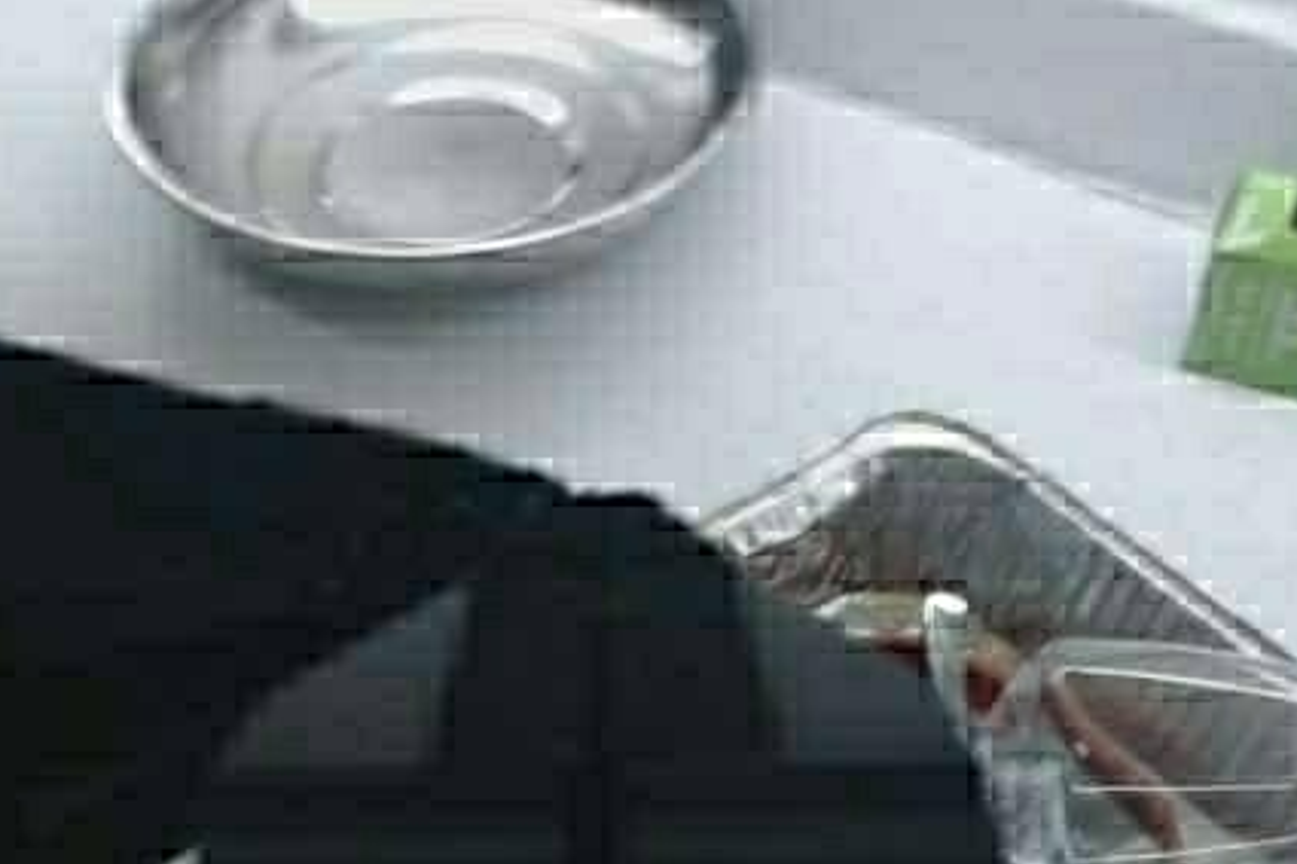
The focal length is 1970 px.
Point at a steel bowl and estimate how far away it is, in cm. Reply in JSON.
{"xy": [434, 87], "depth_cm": 86.8}
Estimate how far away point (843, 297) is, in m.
0.788
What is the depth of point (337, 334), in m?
0.771
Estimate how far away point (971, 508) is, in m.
0.648
